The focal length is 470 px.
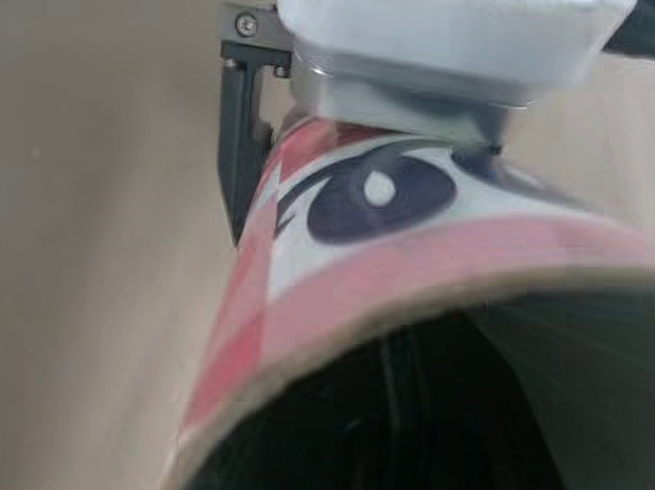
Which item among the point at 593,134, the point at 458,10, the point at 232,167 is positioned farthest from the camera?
the point at 593,134

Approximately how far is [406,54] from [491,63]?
0.011m

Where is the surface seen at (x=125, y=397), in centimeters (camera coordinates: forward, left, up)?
(15.5, 6.5, -4.9)

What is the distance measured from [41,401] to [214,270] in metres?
0.068

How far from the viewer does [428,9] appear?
2.26 inches

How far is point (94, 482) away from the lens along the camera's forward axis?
143mm

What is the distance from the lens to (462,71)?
0.064 metres

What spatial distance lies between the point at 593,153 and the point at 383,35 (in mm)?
254

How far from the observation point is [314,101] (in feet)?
0.249

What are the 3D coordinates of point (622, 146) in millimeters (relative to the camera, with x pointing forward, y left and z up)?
(277, -176, 59)

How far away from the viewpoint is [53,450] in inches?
5.67

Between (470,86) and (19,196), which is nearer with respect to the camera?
(470,86)

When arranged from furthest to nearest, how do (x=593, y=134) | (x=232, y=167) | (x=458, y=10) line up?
(x=593, y=134), (x=232, y=167), (x=458, y=10)

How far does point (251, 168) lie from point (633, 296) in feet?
0.357

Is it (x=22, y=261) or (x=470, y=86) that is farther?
(x=22, y=261)

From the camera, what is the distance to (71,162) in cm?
18.4

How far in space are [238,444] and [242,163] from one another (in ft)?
0.310

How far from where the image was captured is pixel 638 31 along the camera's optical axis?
72 mm

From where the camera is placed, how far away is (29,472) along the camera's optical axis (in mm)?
140

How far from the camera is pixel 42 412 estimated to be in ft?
0.483

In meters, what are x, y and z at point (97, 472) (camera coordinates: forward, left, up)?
(0.145, 0.069, -0.068)

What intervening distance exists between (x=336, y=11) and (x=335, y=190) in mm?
23

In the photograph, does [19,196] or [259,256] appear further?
[19,196]
